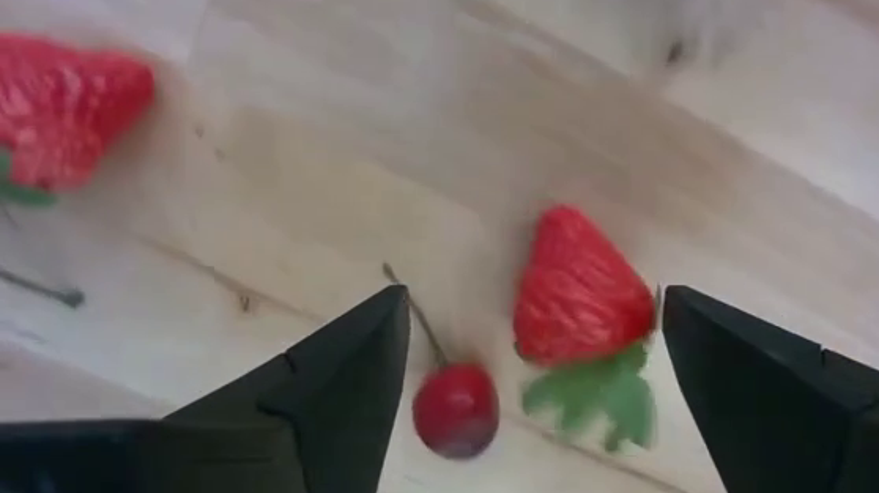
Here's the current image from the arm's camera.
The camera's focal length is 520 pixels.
Question: Between the claim that the red strawberry at pixel (74,93) is further left than the small strawberry at pixel (586,301) and the claim that the small strawberry at pixel (586,301) is further left than the red strawberry at pixel (74,93), which is mistaken, the second claim or the first claim?
[A] the second claim
[B] the first claim
Answer: [A] the second claim

Question: If a printer prints this photo starting from its bottom edge, which of the small cherry at pixel (457,408) or the red strawberry at pixel (74,93) gets printed first?
[A] the red strawberry
[B] the small cherry
Answer: [B] the small cherry

Question: Seen from the camera, which direction should I sweep my arm to get from the small strawberry at pixel (586,301) over to the red strawberry at pixel (74,93): right or left?
[A] right
[B] left
Answer: [B] left

